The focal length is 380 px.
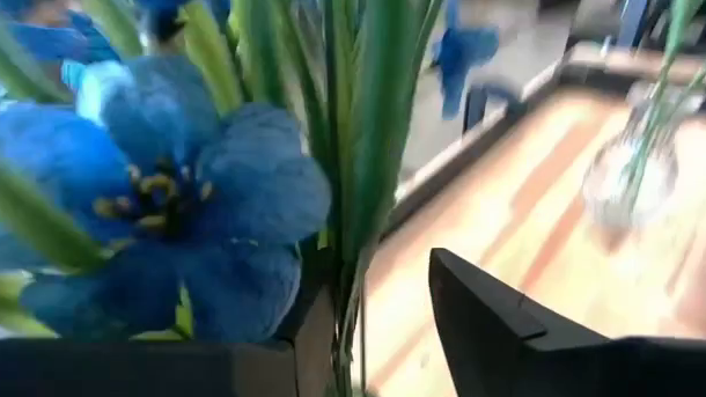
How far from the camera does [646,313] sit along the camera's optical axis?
0.30 meters

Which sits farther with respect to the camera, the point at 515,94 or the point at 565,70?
the point at 565,70

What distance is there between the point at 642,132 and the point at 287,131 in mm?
371

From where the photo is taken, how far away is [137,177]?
0.236 ft

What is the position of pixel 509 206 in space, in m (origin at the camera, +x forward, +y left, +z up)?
(0.425, -0.178, -0.009)

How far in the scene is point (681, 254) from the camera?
1.131 ft

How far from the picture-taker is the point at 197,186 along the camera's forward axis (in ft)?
0.25

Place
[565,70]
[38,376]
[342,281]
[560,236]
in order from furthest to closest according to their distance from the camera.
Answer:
[565,70] > [560,236] > [342,281] > [38,376]

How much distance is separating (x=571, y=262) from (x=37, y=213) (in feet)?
1.30

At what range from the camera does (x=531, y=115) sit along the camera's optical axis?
0.57 m

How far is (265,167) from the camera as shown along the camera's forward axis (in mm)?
78

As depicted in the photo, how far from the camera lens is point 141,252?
0.07 meters

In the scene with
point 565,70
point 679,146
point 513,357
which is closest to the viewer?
point 513,357

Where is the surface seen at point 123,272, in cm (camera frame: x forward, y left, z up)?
(6.9, 4.3, -1.4)

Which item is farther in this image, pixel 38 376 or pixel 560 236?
pixel 560 236

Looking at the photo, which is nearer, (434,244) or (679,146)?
(434,244)

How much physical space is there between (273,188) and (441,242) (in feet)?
1.12

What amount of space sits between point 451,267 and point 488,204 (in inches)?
14.46

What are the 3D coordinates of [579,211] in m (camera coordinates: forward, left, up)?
(0.404, -0.245, -0.014)

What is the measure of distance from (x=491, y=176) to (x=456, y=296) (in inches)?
16.50

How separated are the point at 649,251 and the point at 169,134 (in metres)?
0.43

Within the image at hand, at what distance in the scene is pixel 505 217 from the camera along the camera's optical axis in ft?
1.35

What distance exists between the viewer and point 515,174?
0.47 metres
